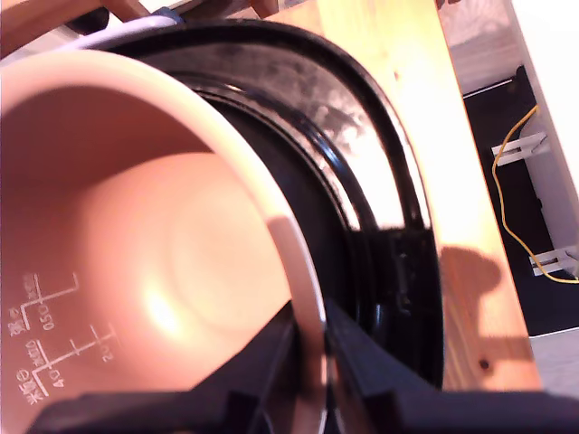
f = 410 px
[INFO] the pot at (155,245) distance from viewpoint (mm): 189
